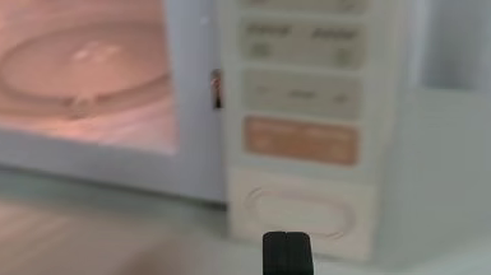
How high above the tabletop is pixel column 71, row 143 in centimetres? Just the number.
4.4
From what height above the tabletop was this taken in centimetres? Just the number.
23.1
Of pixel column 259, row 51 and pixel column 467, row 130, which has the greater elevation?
pixel column 259, row 51
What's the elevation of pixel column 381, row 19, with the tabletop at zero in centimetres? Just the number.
15.6
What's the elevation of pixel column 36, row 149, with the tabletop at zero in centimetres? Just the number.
3.4
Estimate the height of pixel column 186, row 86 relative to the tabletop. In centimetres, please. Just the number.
11.1
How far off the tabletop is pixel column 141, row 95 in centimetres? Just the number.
4.9
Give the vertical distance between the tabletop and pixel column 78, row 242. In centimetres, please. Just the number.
0.0
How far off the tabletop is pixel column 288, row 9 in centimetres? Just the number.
15.7
